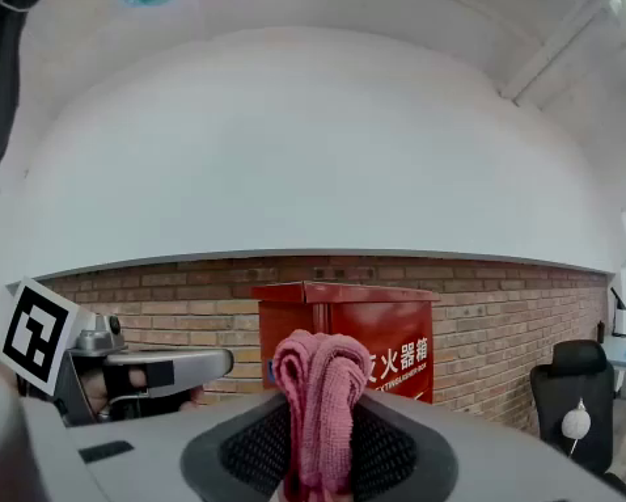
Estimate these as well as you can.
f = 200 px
distance from camera to the cloth? Roughly is fine. Tell me briefly.
Answer: 7 centimetres from the camera.
Give me the range from the camera to pixel <438, 233>. Roughly is fine. Answer in a sentence.
Answer: It's 63 centimetres away.
